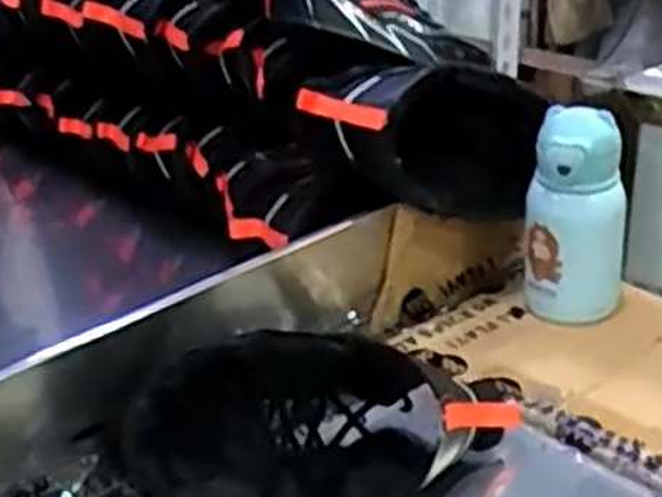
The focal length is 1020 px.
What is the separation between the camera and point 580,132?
75.7 centimetres

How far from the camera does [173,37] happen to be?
3.118 ft

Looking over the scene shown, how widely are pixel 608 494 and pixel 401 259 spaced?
0.865 ft

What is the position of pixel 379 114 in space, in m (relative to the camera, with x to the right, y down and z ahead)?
(0.036, -0.098, 0.753)

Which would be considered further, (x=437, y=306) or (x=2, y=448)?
(x=437, y=306)

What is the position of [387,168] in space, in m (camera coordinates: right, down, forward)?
(0.044, -0.061, 0.780)

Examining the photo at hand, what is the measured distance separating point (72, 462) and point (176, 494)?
0.248ft

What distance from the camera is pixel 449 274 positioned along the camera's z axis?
868mm

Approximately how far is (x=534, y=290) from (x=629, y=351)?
0.093m

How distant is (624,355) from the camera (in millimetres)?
768

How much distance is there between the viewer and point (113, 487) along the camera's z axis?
68.7 cm

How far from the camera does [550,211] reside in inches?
31.29

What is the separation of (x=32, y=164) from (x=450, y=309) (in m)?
0.610

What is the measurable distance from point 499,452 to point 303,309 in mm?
227

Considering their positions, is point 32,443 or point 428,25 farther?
point 428,25

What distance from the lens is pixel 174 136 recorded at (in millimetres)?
997

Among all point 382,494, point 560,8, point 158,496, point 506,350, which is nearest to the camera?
point 382,494

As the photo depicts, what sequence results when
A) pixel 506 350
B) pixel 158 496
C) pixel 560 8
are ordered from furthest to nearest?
1. pixel 560 8
2. pixel 506 350
3. pixel 158 496

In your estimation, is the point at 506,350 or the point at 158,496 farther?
the point at 506,350

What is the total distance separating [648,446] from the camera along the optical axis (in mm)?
669

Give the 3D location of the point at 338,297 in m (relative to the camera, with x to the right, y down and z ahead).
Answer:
(0.006, 0.040, 0.824)

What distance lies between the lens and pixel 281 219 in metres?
0.871

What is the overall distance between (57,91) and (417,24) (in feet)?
1.642
